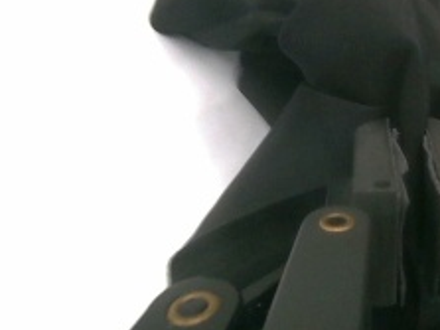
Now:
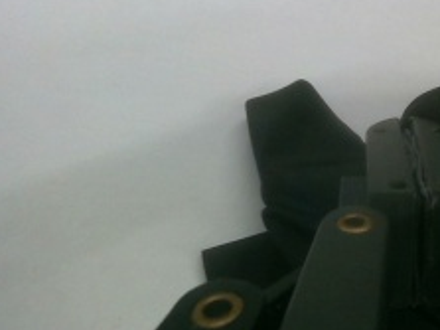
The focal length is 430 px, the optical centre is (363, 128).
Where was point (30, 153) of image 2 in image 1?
out of view
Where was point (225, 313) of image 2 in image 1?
on the gripper
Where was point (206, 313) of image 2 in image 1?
on the gripper
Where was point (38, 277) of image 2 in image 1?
out of view
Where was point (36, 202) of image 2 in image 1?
out of view
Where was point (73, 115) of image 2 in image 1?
out of view
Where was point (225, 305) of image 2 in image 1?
on the gripper
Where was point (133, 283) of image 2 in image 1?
out of view
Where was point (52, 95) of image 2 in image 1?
out of view
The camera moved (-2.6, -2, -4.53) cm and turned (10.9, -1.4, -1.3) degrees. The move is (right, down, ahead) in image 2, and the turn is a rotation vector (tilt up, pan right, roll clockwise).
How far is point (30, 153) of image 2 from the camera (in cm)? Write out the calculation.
In image 1: out of view, so can't triangulate
Estimated depth: about 15.6 cm
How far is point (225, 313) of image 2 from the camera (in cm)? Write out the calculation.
In image 1: it moves with the camera, so can't triangulate
Estimated depth: about 5.6 cm
